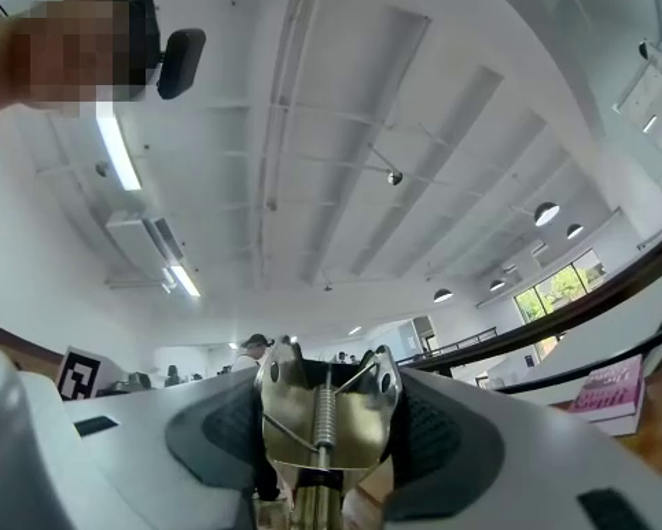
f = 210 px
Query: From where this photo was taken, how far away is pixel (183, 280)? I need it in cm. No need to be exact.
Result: 300cm
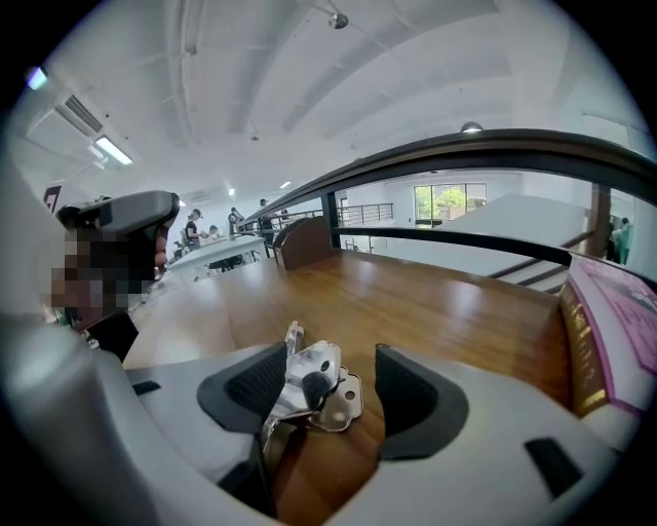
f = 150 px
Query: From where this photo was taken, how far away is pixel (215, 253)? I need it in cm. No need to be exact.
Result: 97cm
